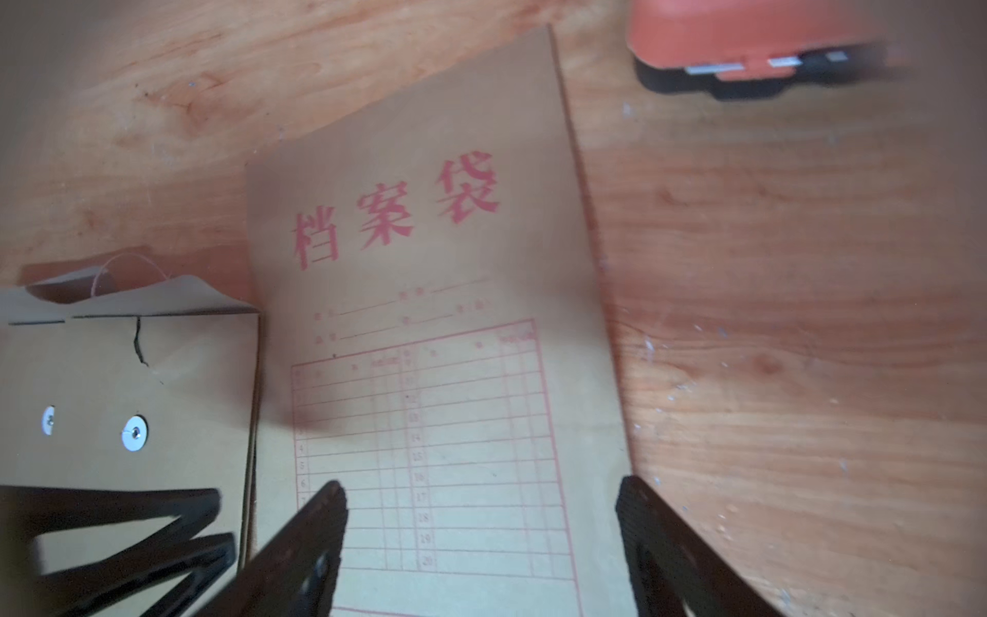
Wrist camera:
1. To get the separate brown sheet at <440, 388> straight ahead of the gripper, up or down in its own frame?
down
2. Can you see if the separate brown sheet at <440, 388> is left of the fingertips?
yes
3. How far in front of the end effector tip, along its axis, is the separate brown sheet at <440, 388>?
9.5 cm
